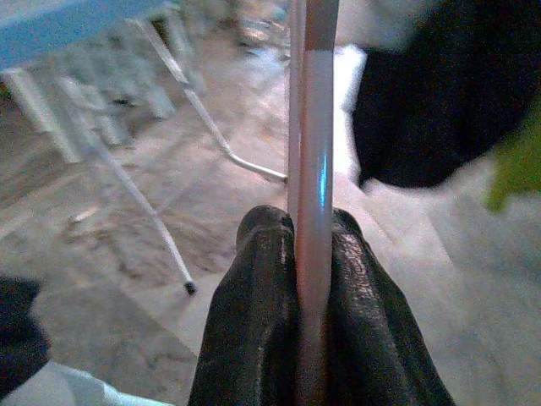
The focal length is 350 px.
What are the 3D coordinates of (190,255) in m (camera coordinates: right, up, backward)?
(-0.244, -0.162, -1.019)

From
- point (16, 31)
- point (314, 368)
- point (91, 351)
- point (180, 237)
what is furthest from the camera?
point (180, 237)

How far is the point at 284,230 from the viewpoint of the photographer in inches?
3.01

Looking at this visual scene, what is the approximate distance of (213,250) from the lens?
1.019m

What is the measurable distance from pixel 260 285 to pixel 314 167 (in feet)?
0.080

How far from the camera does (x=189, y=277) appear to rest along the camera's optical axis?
0.932 meters

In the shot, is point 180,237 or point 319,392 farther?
point 180,237

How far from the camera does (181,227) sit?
1.105 metres

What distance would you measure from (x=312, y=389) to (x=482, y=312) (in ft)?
3.053

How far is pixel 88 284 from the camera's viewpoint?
1001 mm

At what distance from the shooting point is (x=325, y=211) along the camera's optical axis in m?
0.065

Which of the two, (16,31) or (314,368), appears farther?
(16,31)

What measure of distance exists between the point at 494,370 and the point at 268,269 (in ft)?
2.923

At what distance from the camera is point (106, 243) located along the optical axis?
3.626ft

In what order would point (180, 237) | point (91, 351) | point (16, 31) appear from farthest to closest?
point (180, 237), point (91, 351), point (16, 31)

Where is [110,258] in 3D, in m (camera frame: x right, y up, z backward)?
(-0.503, -0.180, -1.058)

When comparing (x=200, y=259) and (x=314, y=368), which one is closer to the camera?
(x=314, y=368)

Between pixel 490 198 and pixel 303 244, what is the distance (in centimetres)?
109.7

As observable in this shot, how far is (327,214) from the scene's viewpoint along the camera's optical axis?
0.065m

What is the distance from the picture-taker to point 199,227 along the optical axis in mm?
1090

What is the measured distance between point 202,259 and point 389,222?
0.555 m

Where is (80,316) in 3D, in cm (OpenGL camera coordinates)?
(-52.3, -31.8, -93.0)

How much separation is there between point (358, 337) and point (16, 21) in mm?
513
